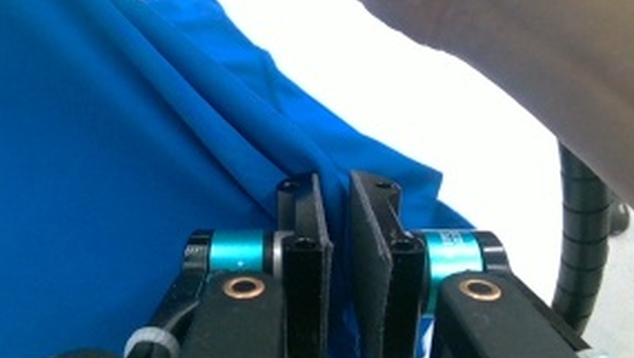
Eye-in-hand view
Tell me the distance from the viewpoint to the blue cloth @ (x=21, y=167).
150 mm.
Which is closer to the camera if you compare the spot at pixel (x=65, y=176) and the spot at pixel (x=523, y=316)?
The spot at pixel (x=523, y=316).
The spot at pixel (x=43, y=132) or the spot at pixel (x=350, y=36), farther from camera?
The spot at pixel (x=350, y=36).
What depth would a depth sensor at the camera report for the spot at pixel (x=127, y=285)?
144 mm.
Range to the spot at pixel (x=359, y=65)?
323 mm.
